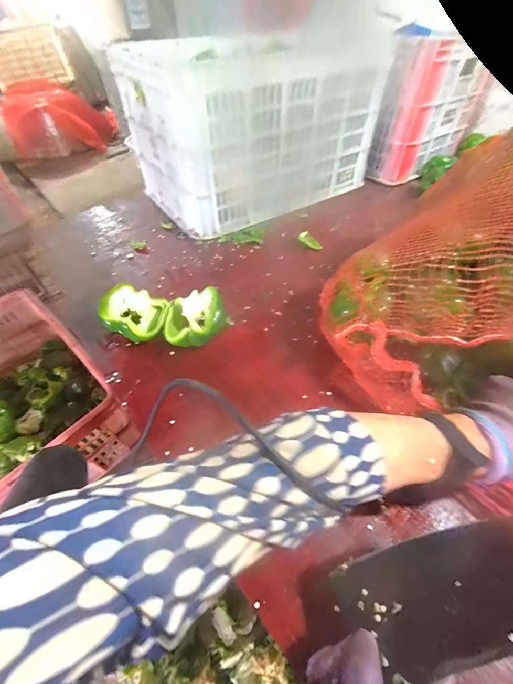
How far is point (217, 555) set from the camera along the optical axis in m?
0.14

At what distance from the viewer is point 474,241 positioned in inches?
13.66

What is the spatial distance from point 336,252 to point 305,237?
7.2cm

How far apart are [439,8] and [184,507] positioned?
1182 millimetres

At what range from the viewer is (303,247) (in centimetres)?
64.3

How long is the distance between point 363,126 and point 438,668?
0.92 metres

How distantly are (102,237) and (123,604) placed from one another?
76.6 centimetres

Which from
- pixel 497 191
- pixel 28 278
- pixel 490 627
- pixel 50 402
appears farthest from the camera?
pixel 28 278

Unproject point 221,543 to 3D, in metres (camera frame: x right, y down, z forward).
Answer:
(-0.016, 0.092, 0.140)

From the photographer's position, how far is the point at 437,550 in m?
0.24

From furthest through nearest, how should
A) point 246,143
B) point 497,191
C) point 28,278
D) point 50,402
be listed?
point 28,278 → point 50,402 → point 246,143 → point 497,191

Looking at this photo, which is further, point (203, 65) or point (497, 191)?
point (203, 65)

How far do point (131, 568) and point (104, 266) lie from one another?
0.63 metres

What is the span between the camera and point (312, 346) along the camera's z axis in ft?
1.53

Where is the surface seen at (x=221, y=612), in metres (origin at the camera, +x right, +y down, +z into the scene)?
(-0.051, 0.399, 0.457)

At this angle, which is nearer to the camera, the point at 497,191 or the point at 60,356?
the point at 497,191

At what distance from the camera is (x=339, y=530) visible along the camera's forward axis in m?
0.31

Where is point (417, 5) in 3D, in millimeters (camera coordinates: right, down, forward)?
(385, -805, 740)

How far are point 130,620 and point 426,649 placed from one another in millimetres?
225

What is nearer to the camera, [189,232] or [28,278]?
[189,232]

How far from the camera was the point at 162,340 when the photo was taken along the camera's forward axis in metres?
0.47

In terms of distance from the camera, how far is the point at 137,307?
46.7 centimetres

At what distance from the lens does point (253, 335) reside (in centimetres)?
48.1
